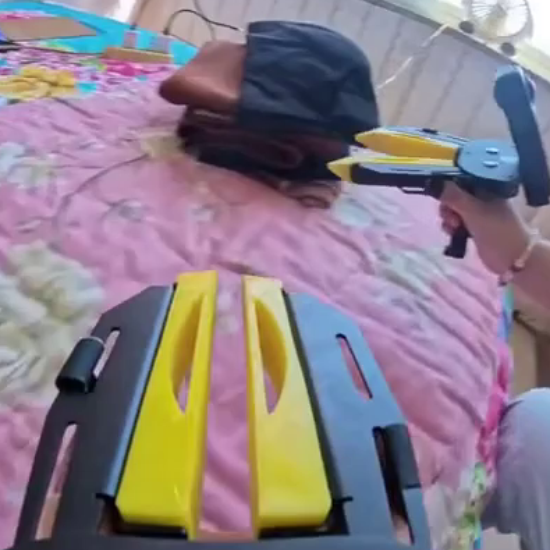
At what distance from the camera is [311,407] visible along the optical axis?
0.081 metres

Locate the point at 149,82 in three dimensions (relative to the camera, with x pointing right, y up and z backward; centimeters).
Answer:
(-30.4, 48.1, -88.0)

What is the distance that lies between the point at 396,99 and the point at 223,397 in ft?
5.411

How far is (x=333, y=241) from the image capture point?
22.78 inches

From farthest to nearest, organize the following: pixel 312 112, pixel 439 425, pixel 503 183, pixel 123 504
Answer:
1. pixel 312 112
2. pixel 439 425
3. pixel 503 183
4. pixel 123 504

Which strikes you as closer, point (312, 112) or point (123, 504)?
point (123, 504)

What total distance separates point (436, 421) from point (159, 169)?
0.514m

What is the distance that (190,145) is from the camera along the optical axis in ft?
2.143

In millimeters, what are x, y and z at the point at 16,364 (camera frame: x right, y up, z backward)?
(-230, -81, -298)

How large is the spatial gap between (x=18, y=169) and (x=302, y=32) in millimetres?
538

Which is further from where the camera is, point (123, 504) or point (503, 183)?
point (503, 183)

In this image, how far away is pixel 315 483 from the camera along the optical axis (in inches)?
2.62

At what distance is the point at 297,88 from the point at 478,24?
131.4 centimetres

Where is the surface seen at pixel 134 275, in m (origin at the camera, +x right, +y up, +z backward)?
(-0.153, 0.000, -0.410)

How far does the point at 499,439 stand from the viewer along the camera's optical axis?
0.449 m

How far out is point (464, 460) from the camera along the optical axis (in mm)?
377

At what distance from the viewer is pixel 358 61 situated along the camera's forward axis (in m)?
0.630

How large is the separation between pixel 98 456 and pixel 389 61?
1838 millimetres

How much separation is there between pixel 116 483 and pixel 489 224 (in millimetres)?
377

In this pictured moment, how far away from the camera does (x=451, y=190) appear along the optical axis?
0.345m

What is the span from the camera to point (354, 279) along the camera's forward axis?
52.7cm

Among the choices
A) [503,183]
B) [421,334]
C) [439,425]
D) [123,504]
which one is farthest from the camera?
[421,334]

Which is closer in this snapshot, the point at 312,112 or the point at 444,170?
the point at 444,170
